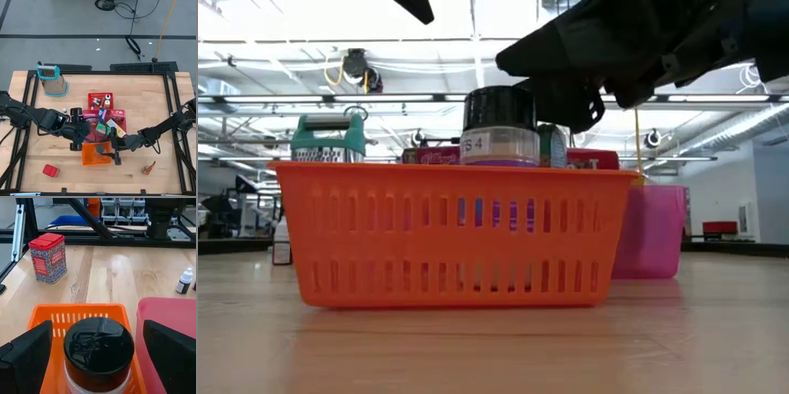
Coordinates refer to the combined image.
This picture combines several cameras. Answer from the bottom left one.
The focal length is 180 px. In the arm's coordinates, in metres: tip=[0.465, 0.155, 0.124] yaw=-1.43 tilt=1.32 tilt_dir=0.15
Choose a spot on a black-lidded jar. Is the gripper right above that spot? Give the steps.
Black-lidded jar: at (99, 349)
Where the gripper would land: (98, 327)
Error right in the picture: about 0.000 m
Error up in the picture: about -0.015 m
Picture right, in the arm's axes = (cos(yaw), sin(yaw)) = (cos(-1.43), sin(-1.43)) = (0.140, -0.990)
Picture up, in the arm's axes = (-sin(yaw), cos(yaw)) = (0.990, 0.140)
Move = error right * picture right + error up * picture up = 0.000 * (0.140, -0.990) + (-0.015) * (0.990, 0.140) = (-0.015, -0.002) m
New position = tip + move = (0.465, 0.155) + (-0.015, -0.002) = (0.450, 0.153) m
Distance to move = sqrt((-0.015)^2 + (-0.002)^2) = 0.015 m
Lined up (within 0.02 m)? 0.015 < 0.02, so yes
